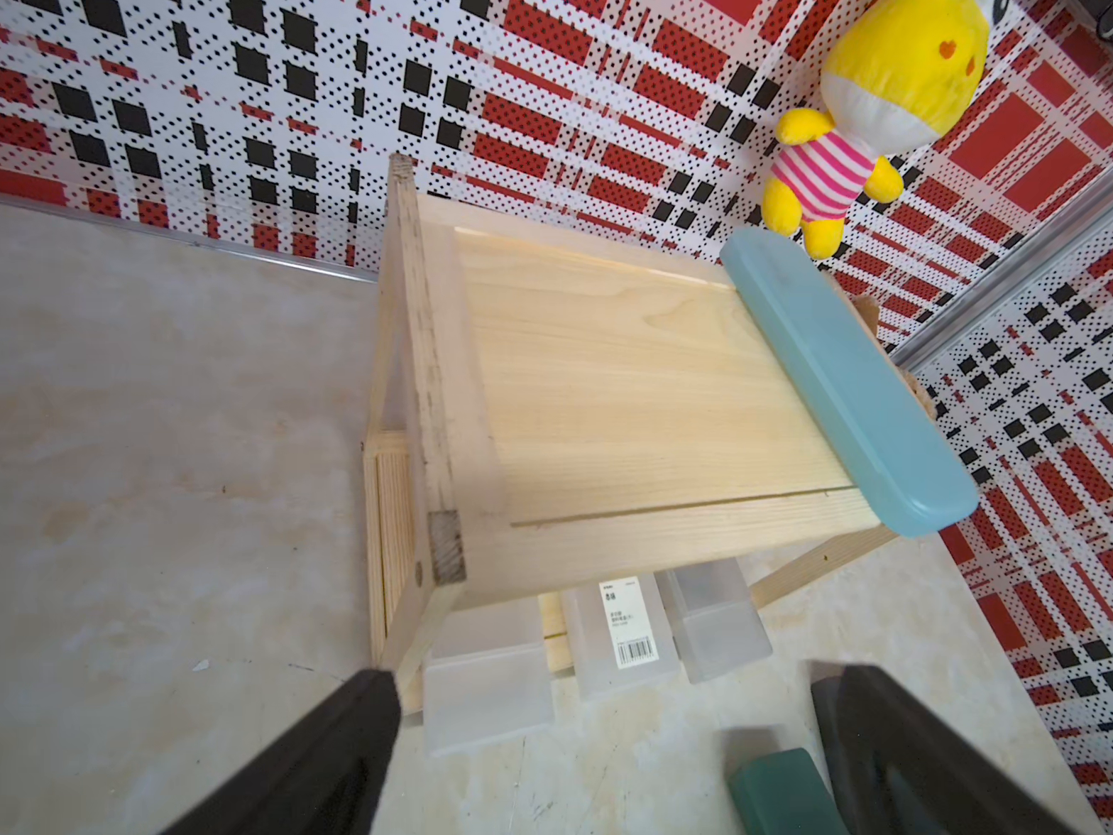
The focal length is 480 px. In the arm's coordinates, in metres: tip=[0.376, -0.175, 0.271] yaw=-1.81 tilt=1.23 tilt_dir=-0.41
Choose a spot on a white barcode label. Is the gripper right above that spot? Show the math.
White barcode label: at (624, 608)
Spot straight below the gripper: (415, 810)
Gap right in the picture ≈ 0.110 m
Gap up in the picture ≈ 0.108 m
Picture right, in the arm's axes = (cos(yaw), sin(yaw)) = (cos(-1.81), sin(-1.81)) = (-0.237, -0.972)
Picture up, in the arm's axes = (-sin(yaw), cos(yaw)) = (0.972, -0.237)
Move = gap right × picture right + gap up × picture up = 0.110 × (-0.237, -0.972) + 0.108 × (0.972, -0.237) = (0.079, -0.133) m
Target = tip + move = (0.376, -0.175) + (0.079, -0.133) = (0.455, -0.308) m
Length of the move = √(0.079² + (-0.133)²) = 0.155 m
Lined up (within 0.02 m)? 0.155 ≥ 0.02, so no
